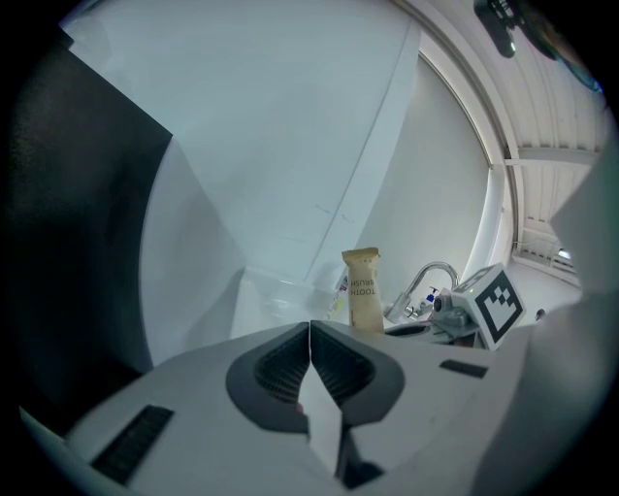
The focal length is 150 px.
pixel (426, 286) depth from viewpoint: 0.529 m
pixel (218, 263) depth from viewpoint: 0.307 m
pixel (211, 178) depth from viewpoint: 0.260 m
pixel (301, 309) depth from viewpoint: 0.335 m
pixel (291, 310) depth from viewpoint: 0.316 m
